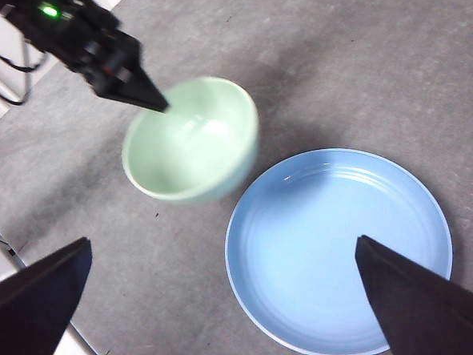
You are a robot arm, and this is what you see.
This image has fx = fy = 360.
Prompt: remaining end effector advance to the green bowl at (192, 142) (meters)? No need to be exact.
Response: 0.29 meters

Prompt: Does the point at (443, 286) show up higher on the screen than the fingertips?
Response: No

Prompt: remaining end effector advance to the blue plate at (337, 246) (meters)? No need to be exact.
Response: 0.19 meters

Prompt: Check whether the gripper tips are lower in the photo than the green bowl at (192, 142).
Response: Yes

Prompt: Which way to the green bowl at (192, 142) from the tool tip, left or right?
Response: Left

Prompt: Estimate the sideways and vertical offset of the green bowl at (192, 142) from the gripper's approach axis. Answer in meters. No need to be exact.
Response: Left by 0.04 meters, down by 0.06 meters

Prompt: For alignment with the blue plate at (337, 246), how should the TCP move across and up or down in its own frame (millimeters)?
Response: Right by 109 millimeters, down by 130 millimeters

